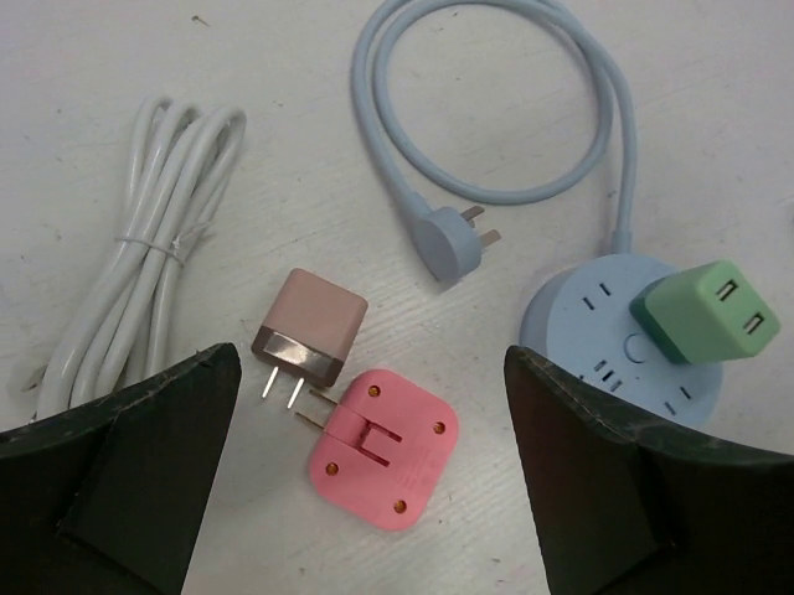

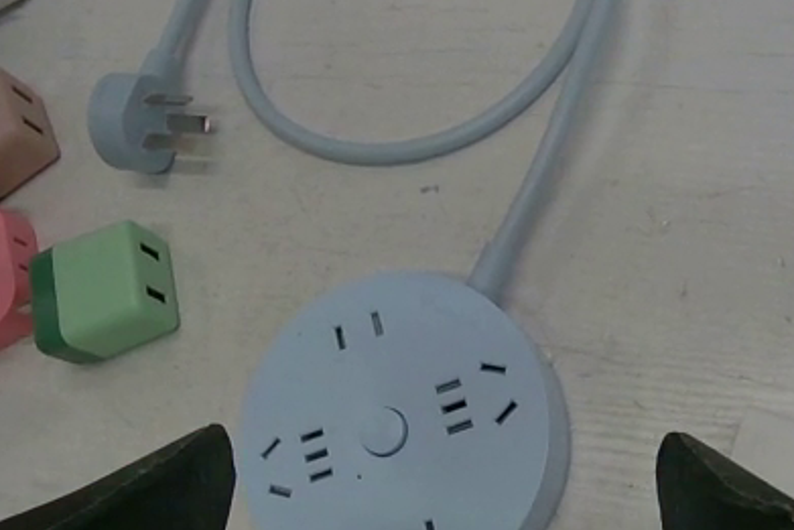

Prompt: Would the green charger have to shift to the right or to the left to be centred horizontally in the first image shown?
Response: left

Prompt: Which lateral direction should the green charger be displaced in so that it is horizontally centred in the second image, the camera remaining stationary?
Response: right

